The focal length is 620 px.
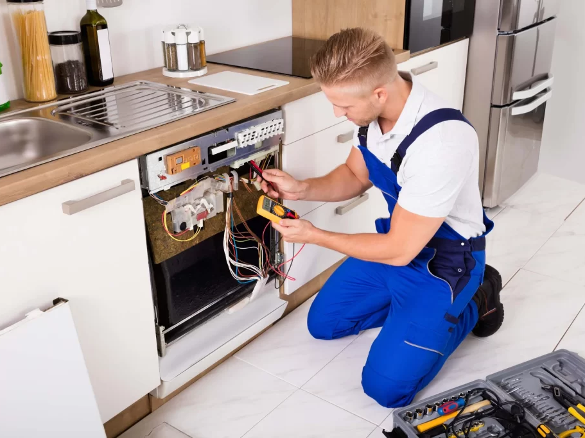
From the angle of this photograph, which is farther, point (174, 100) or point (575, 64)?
point (575, 64)

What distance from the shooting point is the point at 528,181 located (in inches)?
138

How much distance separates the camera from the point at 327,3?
2.55 metres

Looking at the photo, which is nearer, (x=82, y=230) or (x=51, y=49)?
(x=82, y=230)

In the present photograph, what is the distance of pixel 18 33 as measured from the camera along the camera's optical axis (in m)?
1.73

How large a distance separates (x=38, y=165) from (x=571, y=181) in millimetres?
3033

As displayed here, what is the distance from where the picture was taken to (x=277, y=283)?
7.42ft

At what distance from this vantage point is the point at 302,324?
7.66 feet

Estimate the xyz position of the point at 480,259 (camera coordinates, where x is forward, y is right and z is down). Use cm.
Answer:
(196, 59, 13)

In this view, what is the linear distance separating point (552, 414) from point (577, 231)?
4.64 feet

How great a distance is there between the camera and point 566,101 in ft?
11.2

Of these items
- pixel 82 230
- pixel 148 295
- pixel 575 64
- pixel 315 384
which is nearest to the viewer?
pixel 82 230

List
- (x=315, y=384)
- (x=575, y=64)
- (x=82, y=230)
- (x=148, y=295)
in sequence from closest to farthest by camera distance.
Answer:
(x=82, y=230)
(x=148, y=295)
(x=315, y=384)
(x=575, y=64)

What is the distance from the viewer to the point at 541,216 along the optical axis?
10.3ft

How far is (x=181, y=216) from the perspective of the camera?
5.79ft

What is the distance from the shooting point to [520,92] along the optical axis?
288cm

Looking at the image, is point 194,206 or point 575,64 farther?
point 575,64

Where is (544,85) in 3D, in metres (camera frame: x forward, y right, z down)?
(3.05, 1.22, -0.65)

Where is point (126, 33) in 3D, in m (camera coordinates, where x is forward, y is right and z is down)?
(2.10, -0.56, -0.63)

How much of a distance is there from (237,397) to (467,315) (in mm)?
796

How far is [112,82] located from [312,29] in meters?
1.02

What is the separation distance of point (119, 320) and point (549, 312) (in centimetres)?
161

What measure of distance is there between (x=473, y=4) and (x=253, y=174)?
56.6 inches
